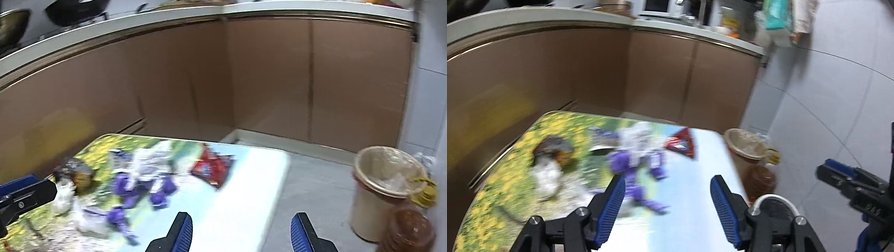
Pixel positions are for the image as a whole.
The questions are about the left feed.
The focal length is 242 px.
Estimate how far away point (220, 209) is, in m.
0.38
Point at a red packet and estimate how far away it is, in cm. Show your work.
Pixel: (211, 168)
Edges: (198, 159), (228, 174)
Size in pixels = sqrt((228 - 198)^2 + (174 - 159)^2) = 34 px
Physical size: about 6.4 cm
Distance from the camera = focal length * physical size / size in pixels = 242 * 6.4 / 34 = 45.6 cm
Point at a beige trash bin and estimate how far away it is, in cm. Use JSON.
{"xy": [384, 191], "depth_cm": 62.0}
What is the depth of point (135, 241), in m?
0.33
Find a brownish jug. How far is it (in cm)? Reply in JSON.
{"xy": [406, 234], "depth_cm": 53.4}
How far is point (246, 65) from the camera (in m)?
1.18
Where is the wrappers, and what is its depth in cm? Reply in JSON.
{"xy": [129, 193], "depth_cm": 40.3}
